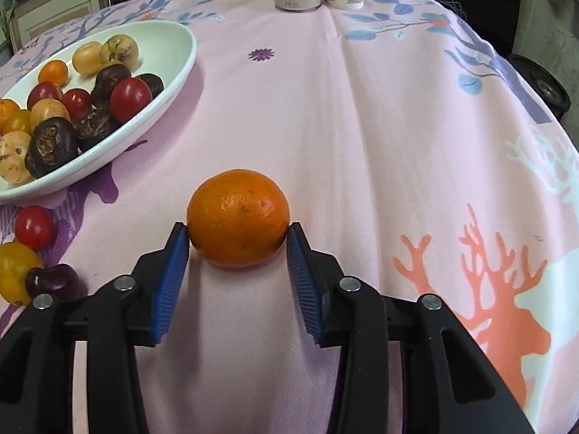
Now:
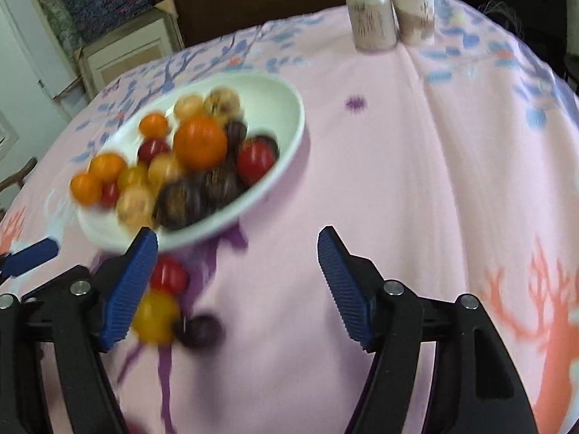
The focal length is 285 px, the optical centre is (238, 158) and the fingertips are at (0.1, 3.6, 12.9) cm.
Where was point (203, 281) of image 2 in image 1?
[70, 234]
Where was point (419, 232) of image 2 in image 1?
[316, 181]
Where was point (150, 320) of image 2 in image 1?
[9, 274]
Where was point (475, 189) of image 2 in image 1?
[392, 142]
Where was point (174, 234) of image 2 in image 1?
[43, 179]
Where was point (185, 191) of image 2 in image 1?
[56, 131]
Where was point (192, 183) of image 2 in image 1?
[64, 123]
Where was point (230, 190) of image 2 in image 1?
[102, 130]
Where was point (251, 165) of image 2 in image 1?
[124, 102]
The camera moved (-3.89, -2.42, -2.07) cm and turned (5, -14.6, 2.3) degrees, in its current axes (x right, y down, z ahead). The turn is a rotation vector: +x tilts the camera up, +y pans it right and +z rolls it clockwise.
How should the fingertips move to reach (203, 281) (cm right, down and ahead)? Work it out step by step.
In image 1: (70, 234)
Lens distortion: too large to triangulate
Estimated depth ≈ 19.5 cm
Right of the camera ≈ -2.6 cm
Down from the camera ≈ 9.1 cm
From the fingertips = (right, down, depth) - fingertips = (-2.6, 9.1, 19.5) - (0.1, 3.6, 12.9) = (-2.7, 5.5, 6.6) cm
Would closing now pinch that exact spot? no
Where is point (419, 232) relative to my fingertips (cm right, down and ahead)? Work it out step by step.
In image 1: (316, 181)
Lens distortion: too large to triangulate
Estimated depth ≈ 15.7 cm
Right of the camera ≈ 12.0 cm
Down from the camera ≈ 4.9 cm
From the fingertips = (right, down, depth) - fingertips = (12.0, 4.9, 15.7) - (0.1, 3.6, 12.9) = (11.9, 1.3, 2.8) cm
Would closing now pinch that exact spot? no
